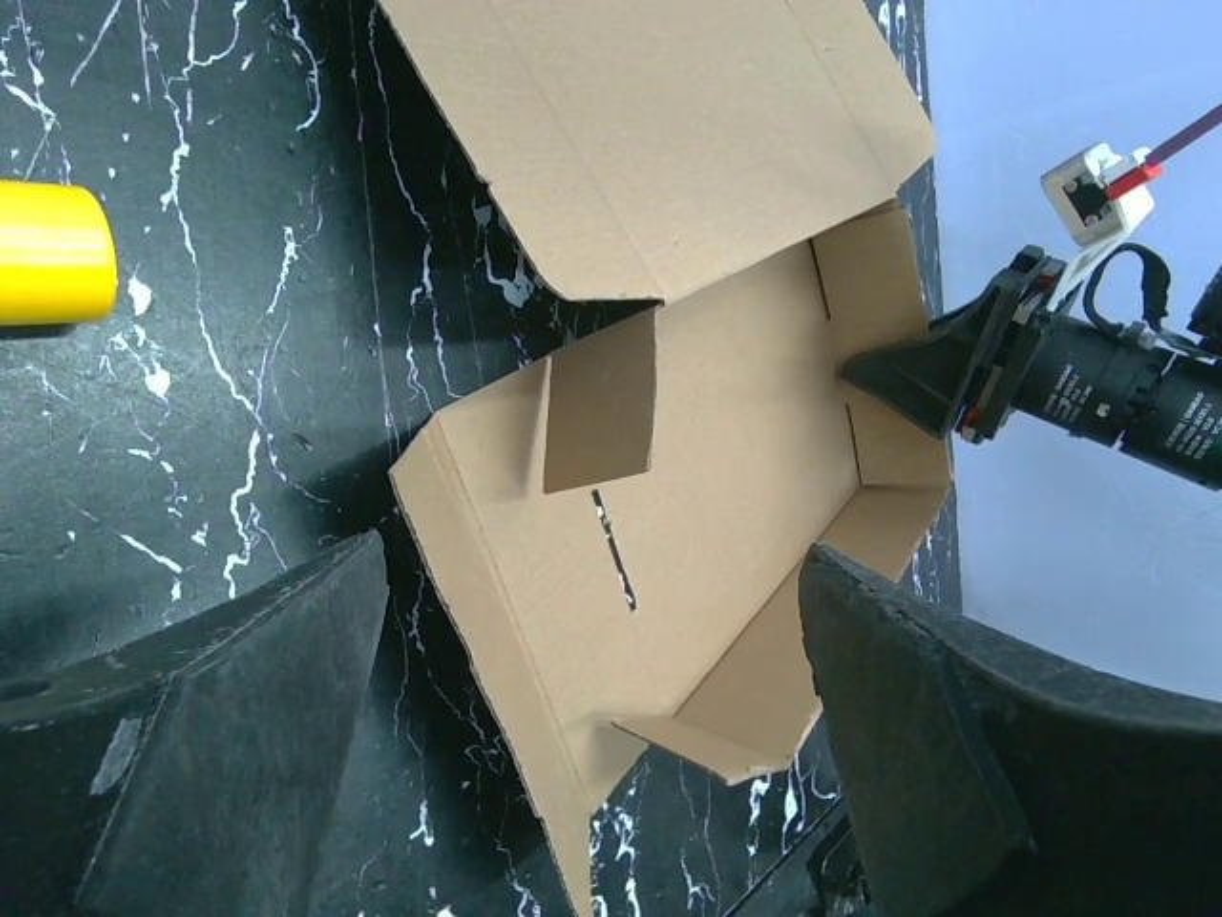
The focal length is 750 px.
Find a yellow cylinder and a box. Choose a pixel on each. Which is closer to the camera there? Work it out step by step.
Yellow cylinder: at (58, 243), depth ~ 15.5 cm
Box: at (617, 507), depth ~ 32.7 cm
Compare the depths: 15.5 < 32.7
Closer to the camera: yellow cylinder
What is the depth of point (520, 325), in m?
0.29
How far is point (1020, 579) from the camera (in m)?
0.71
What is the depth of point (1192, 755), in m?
0.05
